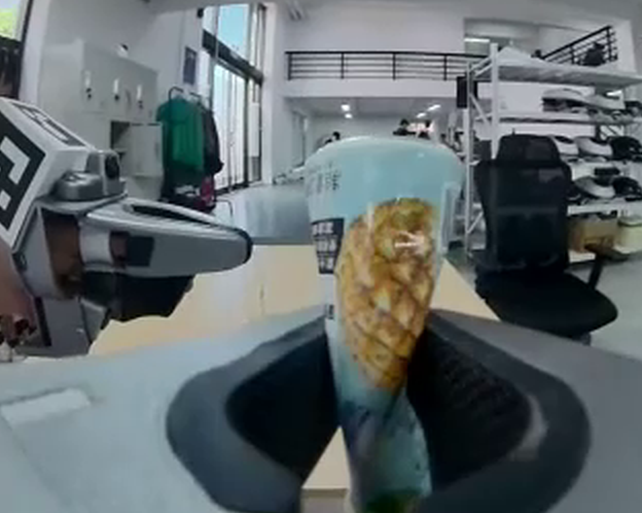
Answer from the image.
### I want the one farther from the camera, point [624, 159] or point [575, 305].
point [624, 159]

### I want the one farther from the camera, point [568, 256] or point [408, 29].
point [408, 29]

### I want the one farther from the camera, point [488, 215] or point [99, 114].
point [99, 114]

